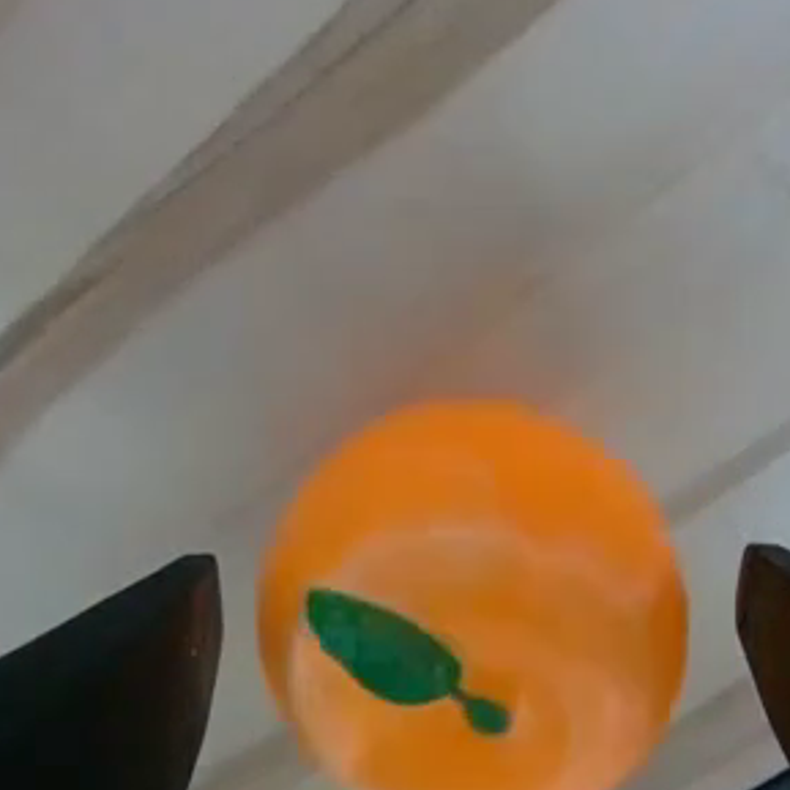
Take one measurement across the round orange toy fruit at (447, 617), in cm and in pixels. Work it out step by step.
Actual size: about 4.7 cm
Endpoints: (258, 617), (684, 617)
Size in pixels = 684 - 258 = 426 px
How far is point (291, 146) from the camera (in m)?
0.11
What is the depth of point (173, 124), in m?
0.11
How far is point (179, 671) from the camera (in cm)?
9.1
